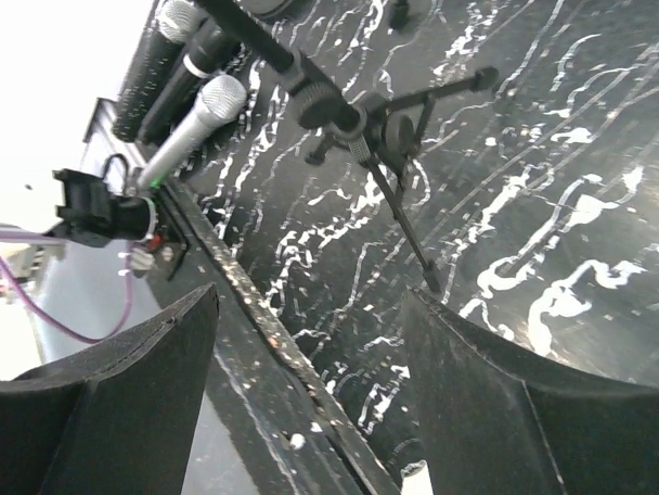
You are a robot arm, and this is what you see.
Which way should the gripper drift, left or right, to steer clear of the black microphone @ x=211, y=47?
=> Right.
If the black microphone @ x=211, y=47 were slid right in the camera's view with the gripper held still, would the two get closer?
=> Yes.
